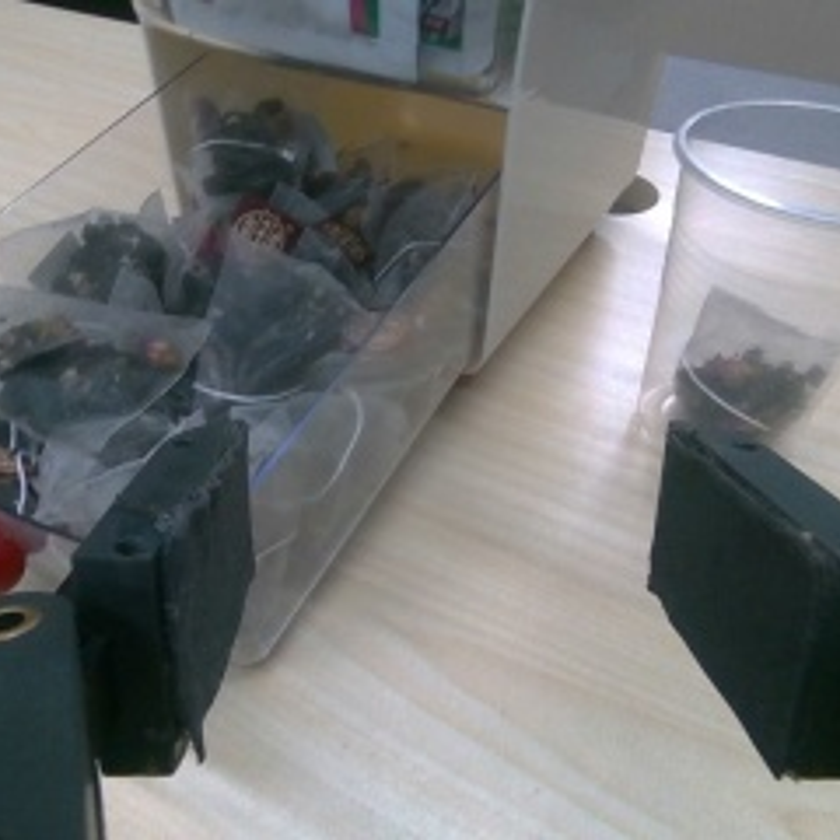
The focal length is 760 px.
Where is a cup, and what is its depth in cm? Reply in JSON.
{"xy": [820, 187], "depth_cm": 21.2}
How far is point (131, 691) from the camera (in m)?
0.072
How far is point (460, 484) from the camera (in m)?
0.234
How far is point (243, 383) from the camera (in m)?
0.207
